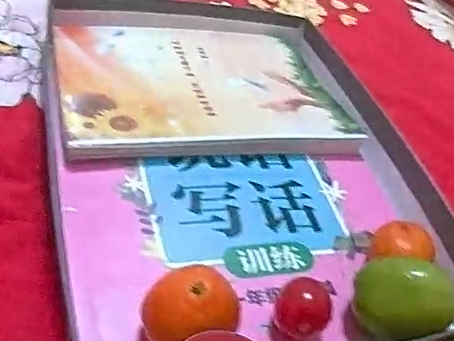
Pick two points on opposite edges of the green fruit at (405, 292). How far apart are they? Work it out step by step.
Real size ≈ 3.9 cm
Edges: (405, 257), (405, 339)
Size in the image = 339 - 257 = 82 px
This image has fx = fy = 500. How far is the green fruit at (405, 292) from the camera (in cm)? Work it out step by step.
Depth = focal length · real size / size in the image = 500 · 3.9 / 82 = 23.8 cm
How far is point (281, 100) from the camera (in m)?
0.340
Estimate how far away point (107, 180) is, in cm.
26.2
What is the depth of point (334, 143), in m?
0.327
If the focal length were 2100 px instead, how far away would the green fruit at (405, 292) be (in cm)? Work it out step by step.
Depth = focal length · real size / size in the image = 2100 · 3.9 / 82 = 99.9 cm
